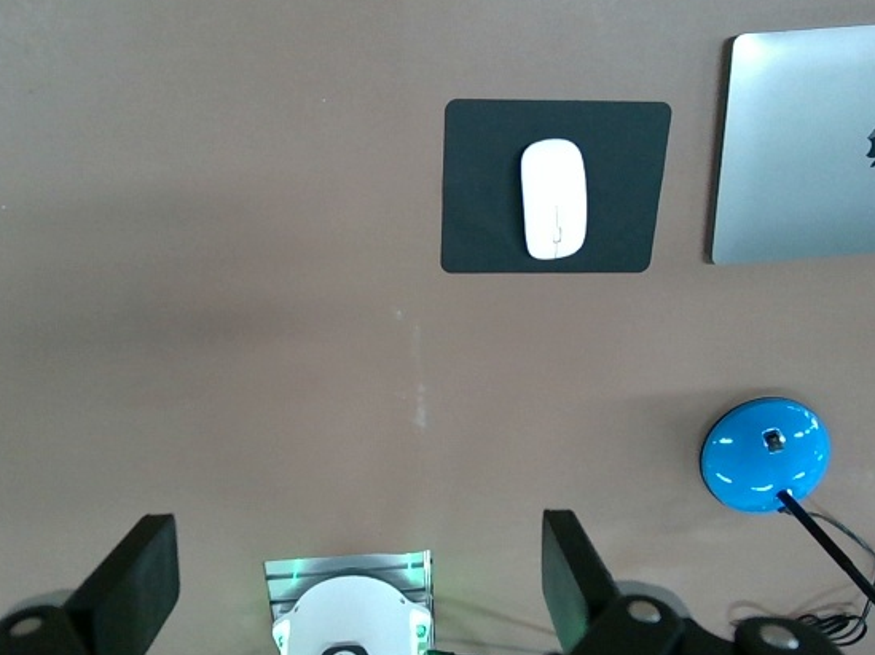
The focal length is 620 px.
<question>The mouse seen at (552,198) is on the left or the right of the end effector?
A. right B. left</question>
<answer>A.</answer>
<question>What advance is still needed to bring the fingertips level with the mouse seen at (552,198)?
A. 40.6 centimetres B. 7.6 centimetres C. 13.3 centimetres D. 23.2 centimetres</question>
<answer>A.</answer>
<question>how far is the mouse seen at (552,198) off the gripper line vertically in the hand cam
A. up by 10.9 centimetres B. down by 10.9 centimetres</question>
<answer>A.</answer>
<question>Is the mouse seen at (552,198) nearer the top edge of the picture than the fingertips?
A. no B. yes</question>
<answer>B.</answer>
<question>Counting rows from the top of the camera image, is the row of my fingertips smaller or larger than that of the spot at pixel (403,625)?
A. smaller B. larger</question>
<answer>A.</answer>
